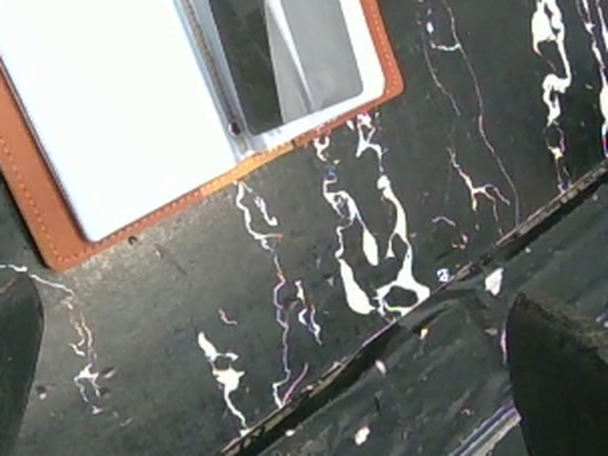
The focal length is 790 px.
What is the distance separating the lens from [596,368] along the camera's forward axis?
10.7cm

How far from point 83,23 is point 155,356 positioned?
115 millimetres

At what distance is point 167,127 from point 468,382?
0.188m

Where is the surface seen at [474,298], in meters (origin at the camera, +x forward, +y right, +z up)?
(0.359, 0.077, -0.031)

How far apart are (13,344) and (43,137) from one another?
120 millimetres

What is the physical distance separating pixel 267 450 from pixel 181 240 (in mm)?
92

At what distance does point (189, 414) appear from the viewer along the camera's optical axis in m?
0.284

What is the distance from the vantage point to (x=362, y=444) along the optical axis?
0.332 metres

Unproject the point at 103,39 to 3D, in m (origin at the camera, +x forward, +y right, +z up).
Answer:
(0.246, -0.064, 0.060)

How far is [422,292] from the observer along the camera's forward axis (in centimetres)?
34.1

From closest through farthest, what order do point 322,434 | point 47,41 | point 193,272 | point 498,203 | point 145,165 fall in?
point 47,41, point 145,165, point 193,272, point 322,434, point 498,203

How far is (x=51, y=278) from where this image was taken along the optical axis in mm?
253

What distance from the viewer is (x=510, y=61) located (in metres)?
0.358

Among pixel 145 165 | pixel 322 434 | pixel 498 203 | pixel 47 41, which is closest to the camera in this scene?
pixel 47 41

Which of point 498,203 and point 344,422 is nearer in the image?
point 344,422

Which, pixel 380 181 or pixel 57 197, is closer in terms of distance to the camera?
pixel 57 197

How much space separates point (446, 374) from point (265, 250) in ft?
0.368

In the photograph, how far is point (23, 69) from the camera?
234mm

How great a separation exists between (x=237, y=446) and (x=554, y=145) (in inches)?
8.12

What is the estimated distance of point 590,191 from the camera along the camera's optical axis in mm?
397

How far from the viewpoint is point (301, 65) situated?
11.14 inches

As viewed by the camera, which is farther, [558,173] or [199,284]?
[558,173]

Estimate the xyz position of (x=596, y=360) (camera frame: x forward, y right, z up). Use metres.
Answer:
(0.107, 0.039, -0.018)
